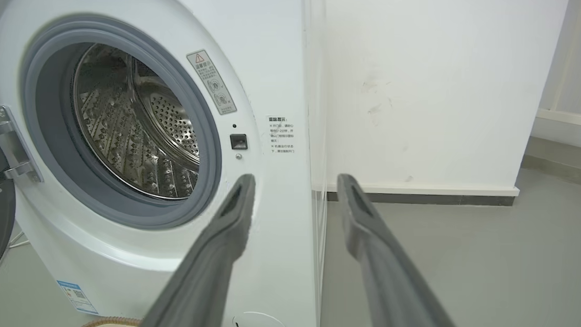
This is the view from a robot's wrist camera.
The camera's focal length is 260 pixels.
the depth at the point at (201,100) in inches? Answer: Roughly 13.7 inches.
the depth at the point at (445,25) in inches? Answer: Roughly 29.2 inches.
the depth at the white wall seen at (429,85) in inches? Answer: Roughly 32.2 inches.
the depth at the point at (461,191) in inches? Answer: Roughly 36.3 inches.
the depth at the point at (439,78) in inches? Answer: Roughly 31.6 inches.
